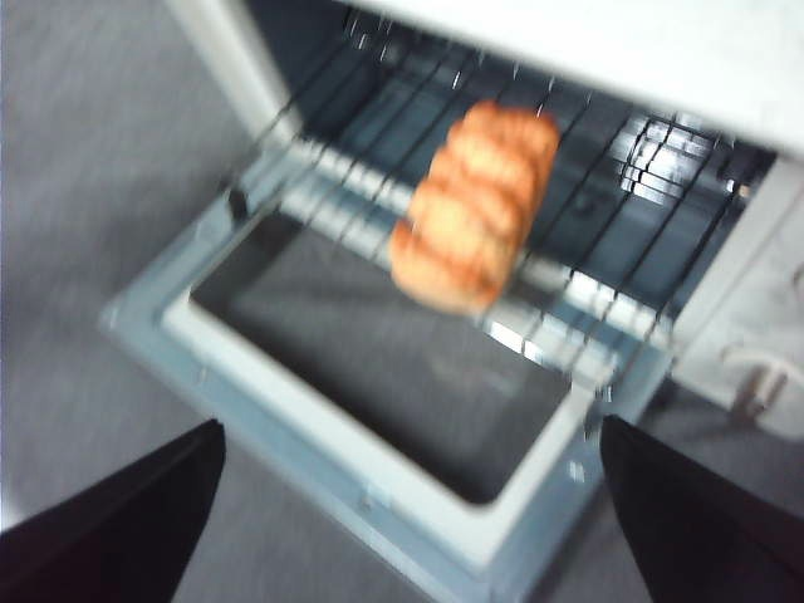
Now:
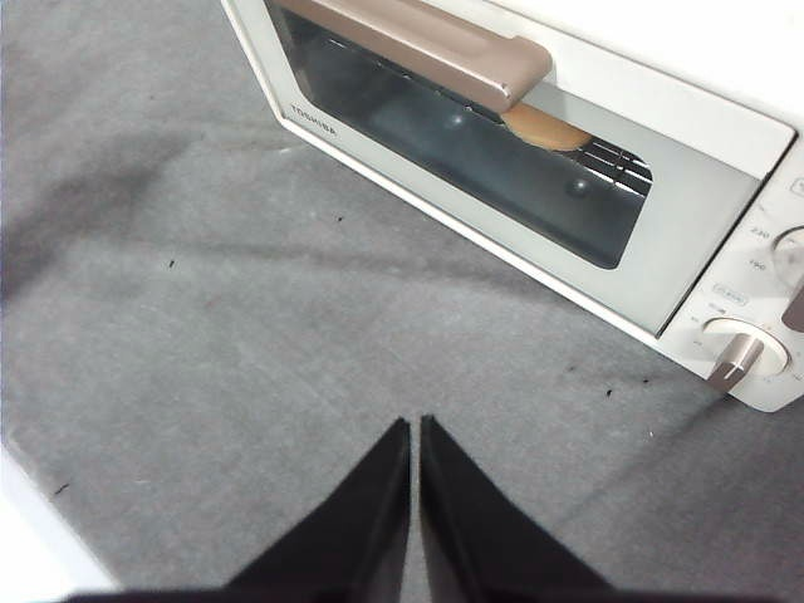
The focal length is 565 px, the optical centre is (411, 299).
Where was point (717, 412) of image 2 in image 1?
[743, 438]
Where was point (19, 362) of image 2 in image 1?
[14, 417]
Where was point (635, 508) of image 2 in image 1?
hidden
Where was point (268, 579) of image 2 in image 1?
on the gripper
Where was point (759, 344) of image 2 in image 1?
[781, 376]
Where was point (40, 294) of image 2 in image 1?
[33, 345]
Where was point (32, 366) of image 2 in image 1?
[27, 421]
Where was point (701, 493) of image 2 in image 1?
hidden
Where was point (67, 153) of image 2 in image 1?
[55, 197]
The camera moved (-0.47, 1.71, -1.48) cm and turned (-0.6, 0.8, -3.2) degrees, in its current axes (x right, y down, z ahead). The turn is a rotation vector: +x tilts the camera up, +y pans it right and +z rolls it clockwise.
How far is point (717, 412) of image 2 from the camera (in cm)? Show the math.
Same point in image 1: (743, 438)
Lens distortion: small
With the camera's turn undone = (743, 438) rotated by (0.6, -0.8, 3.2) degrees = (724, 449)
Disparity in y = 449 - 412 = 37 px
Pixels from centre = 449 - 299 = 150 px
Depth = (focal length · move down - pixels from centre · move ahead) / disparity = (565 · 1.71 - 150 · (-1.48)) / 37 = (966.15 - (-222)) / 37 = 1188.15 / 37 = 32.1 cm
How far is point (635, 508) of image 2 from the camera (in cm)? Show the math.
Same point in image 1: hidden, so can't triangulate
Estimated depth ≈ 30.6 cm
